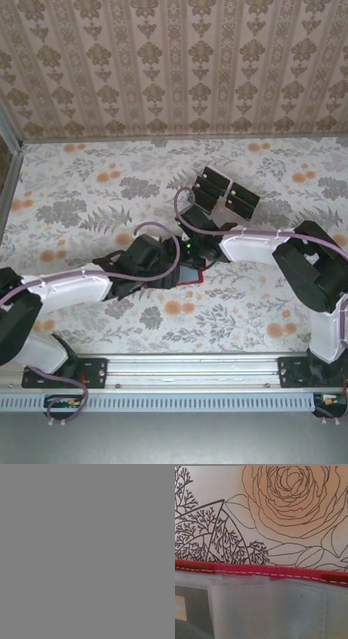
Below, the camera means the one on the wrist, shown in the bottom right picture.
Estimate how far point <195, 575> lies from the card holder at pixel <213, 574> in the physical scene. 0.007m
Of point <256, 584> and point <181, 534>, which one is farther from the camera? Point <181, 534>
Along the viewing direction, how far away is the card holder at pixel <213, 574>? 0.104m
Estimate the true distance between point <301, 630> and point <181, 534>. 0.065m
How far would I have to move to get from point <342, 487> to point <193, 594> in a straight line? 0.066m
